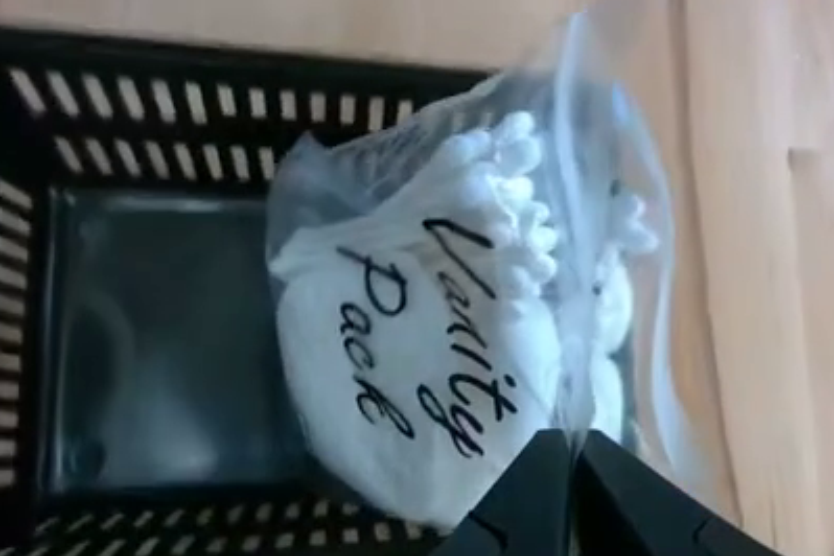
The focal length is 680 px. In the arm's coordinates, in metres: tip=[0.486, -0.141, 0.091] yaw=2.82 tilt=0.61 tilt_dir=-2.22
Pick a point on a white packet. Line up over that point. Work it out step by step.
White packet: at (448, 337)
Going straight down, the gripper lands at: (483, 482)
Offset right in the image ≈ -0.021 m
Offset up in the image ≈ 0.022 m
Image right, in the arm's axes = (cos(yaw), sin(yaw)) = (cos(2.82), sin(2.82)) = (-0.949, 0.316)
Image up, in the arm's axes = (-sin(yaw), cos(yaw)) = (-0.316, -0.949)
Move = offset right · image right + offset up · image up = -0.021 · (-0.949, 0.316) + 0.022 · (-0.316, -0.949) = (0.013, -0.028) m
Goal = tip + move = (0.486, -0.141) + (0.013, -0.028) = (0.499, -0.169) m
Distance to move = √(0.013² + (-0.028)²) = 0.031 m
Already lined up (within 0.02 m)? 0.031 ≥ 0.02, so no
